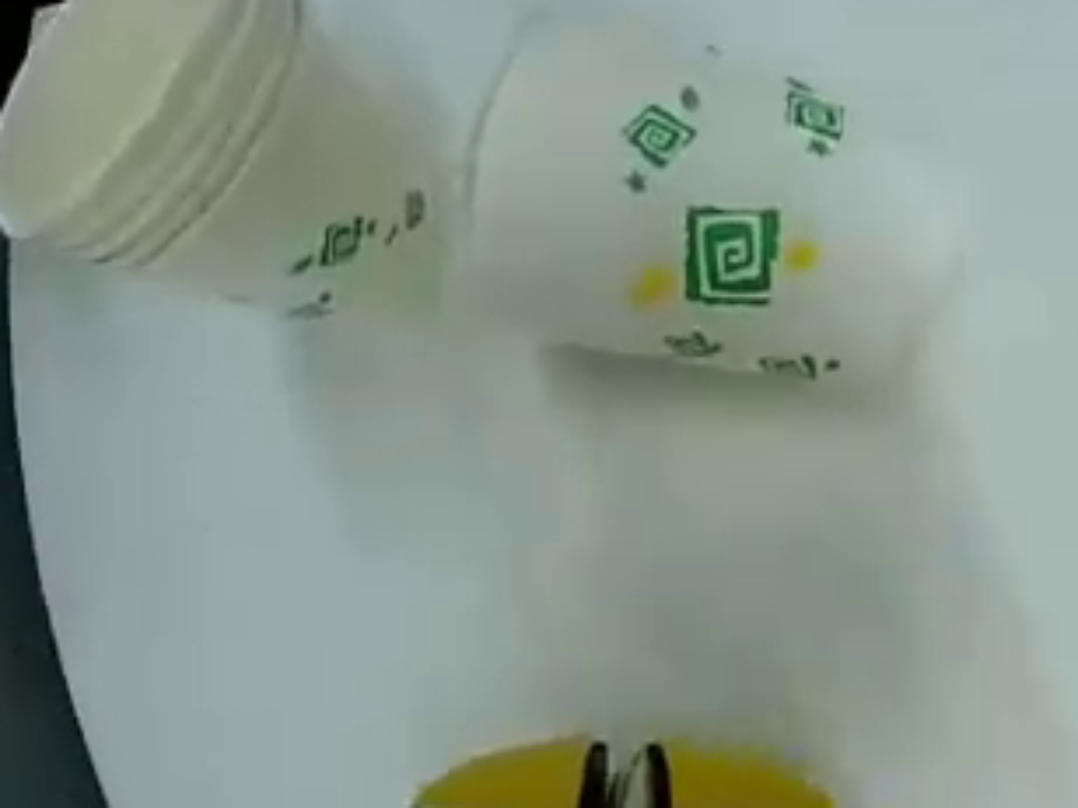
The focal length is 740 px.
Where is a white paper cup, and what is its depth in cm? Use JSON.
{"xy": [673, 204], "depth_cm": 11.9}
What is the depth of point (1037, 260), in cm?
15.9
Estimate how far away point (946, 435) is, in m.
0.16
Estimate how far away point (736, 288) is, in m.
0.12
